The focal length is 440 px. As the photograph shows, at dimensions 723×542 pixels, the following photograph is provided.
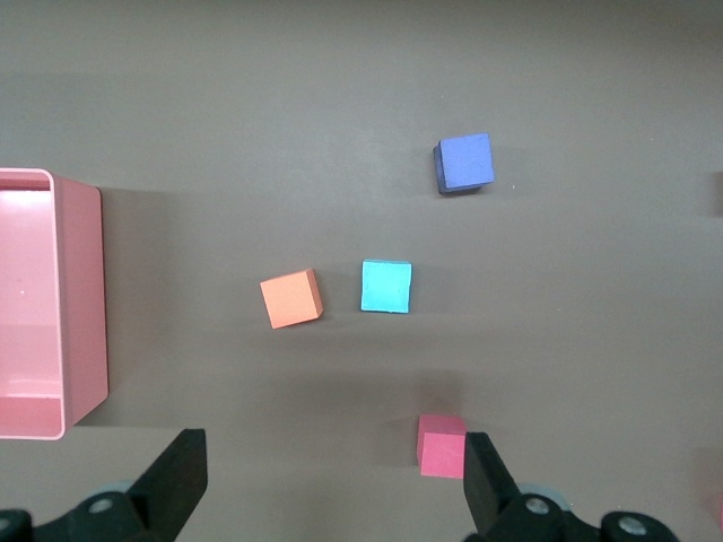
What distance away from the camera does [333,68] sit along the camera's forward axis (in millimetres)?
572

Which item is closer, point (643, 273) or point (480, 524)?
point (480, 524)

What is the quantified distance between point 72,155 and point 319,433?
513 millimetres

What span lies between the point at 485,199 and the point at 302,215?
0.25 m

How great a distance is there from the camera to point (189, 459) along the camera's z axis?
135 millimetres

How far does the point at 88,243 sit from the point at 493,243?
53.3 cm

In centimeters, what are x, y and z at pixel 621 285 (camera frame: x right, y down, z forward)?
(35.0, 1.2, 59.3)

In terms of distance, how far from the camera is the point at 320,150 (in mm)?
583

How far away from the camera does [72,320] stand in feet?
1.75

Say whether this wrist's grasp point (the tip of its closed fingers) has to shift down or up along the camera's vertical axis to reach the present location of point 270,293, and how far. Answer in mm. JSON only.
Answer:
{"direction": "up", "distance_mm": 41}

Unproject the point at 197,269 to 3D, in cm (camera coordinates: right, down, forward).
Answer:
(-23.2, -0.9, 60.3)

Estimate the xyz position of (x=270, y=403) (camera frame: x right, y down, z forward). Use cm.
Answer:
(-13.4, 18.2, 62.1)

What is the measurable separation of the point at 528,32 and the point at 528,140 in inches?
5.42

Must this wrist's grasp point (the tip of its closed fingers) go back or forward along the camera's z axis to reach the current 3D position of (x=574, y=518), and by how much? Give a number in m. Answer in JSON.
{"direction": "back", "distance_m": 0.059}

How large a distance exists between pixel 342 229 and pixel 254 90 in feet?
0.71

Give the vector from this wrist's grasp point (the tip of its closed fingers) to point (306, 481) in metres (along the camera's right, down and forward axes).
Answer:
(-0.074, 0.236, 0.467)

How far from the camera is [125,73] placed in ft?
1.90

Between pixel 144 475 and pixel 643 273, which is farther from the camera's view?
pixel 643 273

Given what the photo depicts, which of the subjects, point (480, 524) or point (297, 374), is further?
point (297, 374)

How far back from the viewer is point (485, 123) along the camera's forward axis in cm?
57.5

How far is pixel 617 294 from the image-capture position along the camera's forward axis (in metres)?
0.59

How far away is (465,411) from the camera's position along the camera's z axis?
24.23 inches

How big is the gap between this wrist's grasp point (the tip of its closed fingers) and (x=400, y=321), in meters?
0.44

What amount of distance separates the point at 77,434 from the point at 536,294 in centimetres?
68.6

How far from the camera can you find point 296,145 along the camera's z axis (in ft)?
1.91
